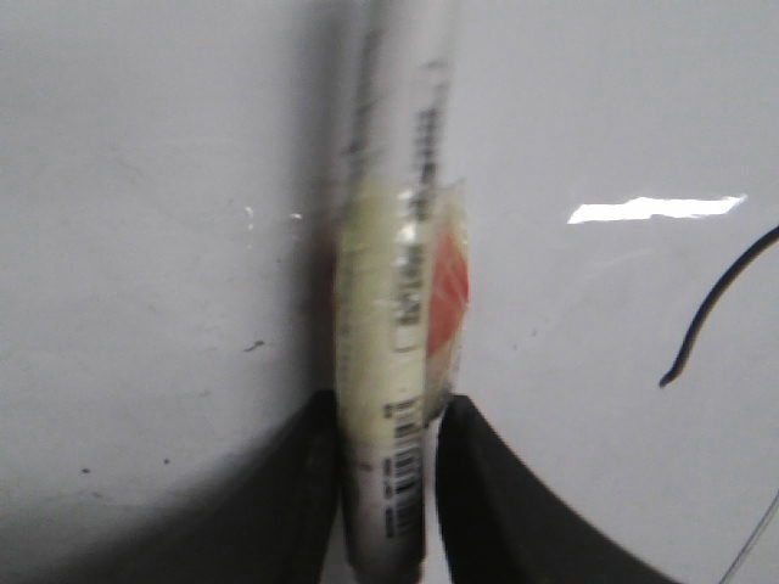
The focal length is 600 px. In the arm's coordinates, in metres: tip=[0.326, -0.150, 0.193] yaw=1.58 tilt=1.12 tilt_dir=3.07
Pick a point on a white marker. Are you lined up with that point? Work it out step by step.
White marker: at (396, 366)
Going straight down, the gripper lands at: (388, 438)
Gap right in the picture: about -0.004 m
Gap up in the picture: about -0.005 m, ignoring height (the point only appears above the landing spot because of the viewpoint)
Picture right, in the arm's axes = (cos(yaw), sin(yaw)) = (cos(1.58), sin(1.58)) = (-0.009, 1.000)
Picture up, in the arm's axes = (-sin(yaw), cos(yaw)) = (-1.000, -0.009)
Move = gap right * picture right + gap up * picture up = -0.004 * (-0.009, 1.000) + (-0.005) * (-1.000, -0.009) = (0.005, -0.004) m
Target = tip + move = (0.326, -0.150) + (0.005, -0.004) = (0.331, -0.154) m
Length of the move = sqrt(0.005^2 + (-0.004)^2) = 0.006 m
Lined up (within 0.02 m)? 0.006 < 0.02, so yes
